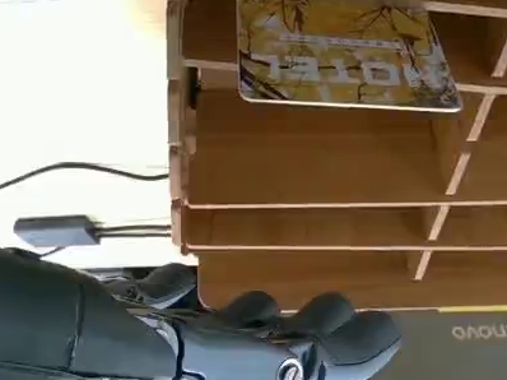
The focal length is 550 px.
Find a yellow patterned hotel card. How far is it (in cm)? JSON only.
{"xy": [345, 51], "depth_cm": 13.8}
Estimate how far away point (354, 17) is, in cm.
14.8
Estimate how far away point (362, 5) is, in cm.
15.1
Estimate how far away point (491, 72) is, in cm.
17.3
